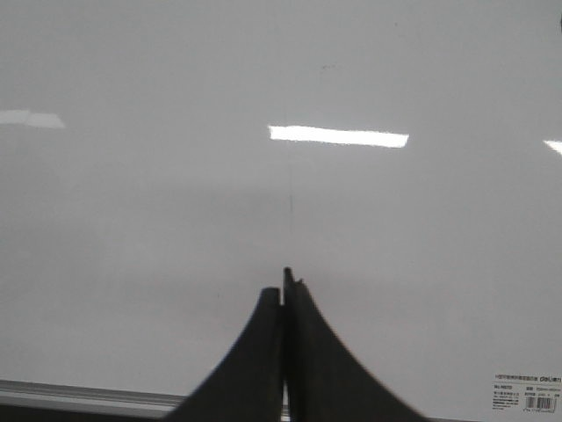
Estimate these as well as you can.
**Question:** How much distance separates the camera from the spot at pixel (306, 172), in millimeters? No need to be exact. Spell it out.
**Answer:** three hundred millimetres

**Question:** How much distance separates the camera from the spot at pixel (268, 376), in millimeters? No need to be exact. Spell it out.
**Answer:** seventy-three millimetres

**Question:** How much distance separates the camera from the spot at pixel (139, 323), in millimeters? No need to be exact. Spell it out.
**Answer:** three hundred fourteen millimetres

